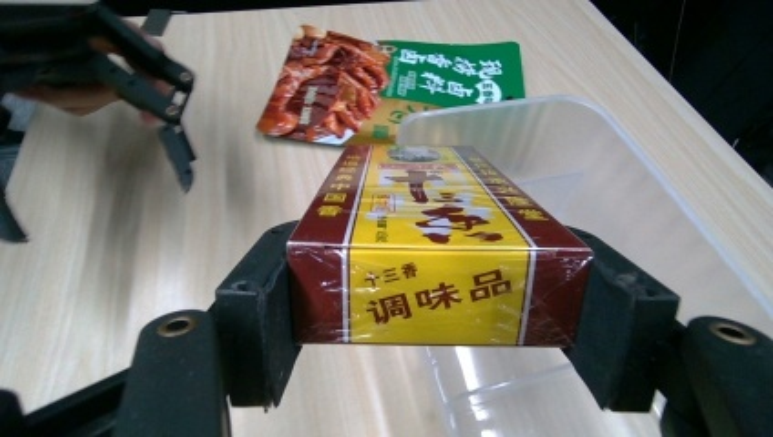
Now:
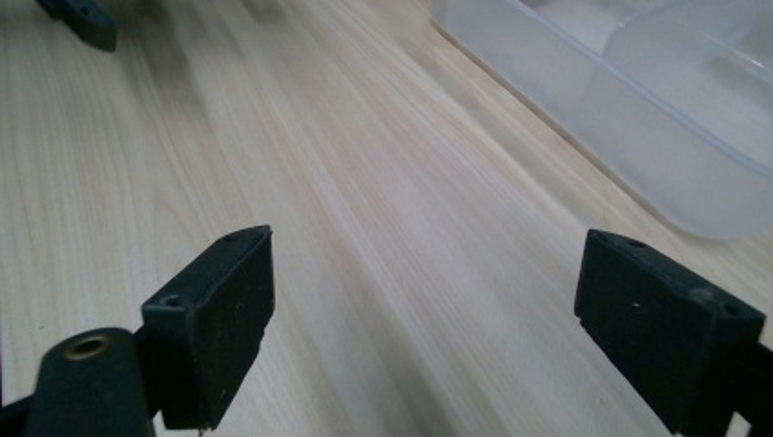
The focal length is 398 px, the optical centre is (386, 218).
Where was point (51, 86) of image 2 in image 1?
[53, 193]
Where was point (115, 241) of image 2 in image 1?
[30, 385]
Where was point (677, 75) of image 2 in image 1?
[569, 369]
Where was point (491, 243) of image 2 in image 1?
out of view
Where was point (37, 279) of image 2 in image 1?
out of view
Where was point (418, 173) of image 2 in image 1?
[295, 402]
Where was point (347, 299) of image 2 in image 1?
out of view
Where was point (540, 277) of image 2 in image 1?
out of view
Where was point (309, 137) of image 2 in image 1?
hidden
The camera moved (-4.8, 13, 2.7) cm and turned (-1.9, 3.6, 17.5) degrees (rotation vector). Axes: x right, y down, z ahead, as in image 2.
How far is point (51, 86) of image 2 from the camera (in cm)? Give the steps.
In image 1: (53, 193)
Lens distortion: small
Corrected for the turn = (53, 193) rotated by (1.9, -3.6, -17.5) degrees = (15, 289)
Disparity in y = 289 − 86 = 203 px
Pixels from centre = 289 − 218 = 71 px
Depth = (focal length × move down − pixels from centre × move ahead) / disparity = (398 × 13 − 71 × 2.7) / 203 = (5174 − 191.7) / 203 = 4982.3 / 203 = 24.5 cm
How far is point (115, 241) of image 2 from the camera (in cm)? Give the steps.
In image 1: (30, 385)
Lens distortion: small
Corrected for the turn = (30, 385) rotated by (1.9, -3.6, -17.5) degrees = (59, 485)
Disparity in y = 485 − 241 = 244 px
Pixels from centre = 485 − 218 = 267 px
Depth = (focal length × move down − pixels from centre × move ahead) / disparity = (398 × 13 − 267 × 2.7) / 244 = (5174 − 720.9) / 244 = 4453.1 / 244 = 18.3 cm
